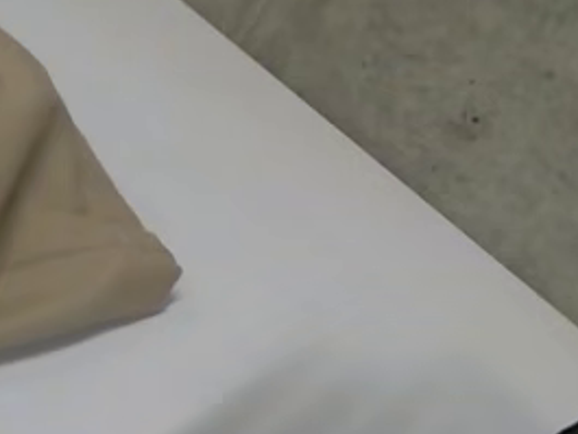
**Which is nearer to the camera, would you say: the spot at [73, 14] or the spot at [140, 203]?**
It's the spot at [140, 203].

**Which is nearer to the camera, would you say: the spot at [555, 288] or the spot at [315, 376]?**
It's the spot at [315, 376].

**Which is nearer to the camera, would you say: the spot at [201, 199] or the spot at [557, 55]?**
It's the spot at [201, 199].

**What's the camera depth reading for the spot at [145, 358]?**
Maybe 14.3 inches.

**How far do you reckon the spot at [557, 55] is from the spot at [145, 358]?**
Somewhere around 16.5 inches.

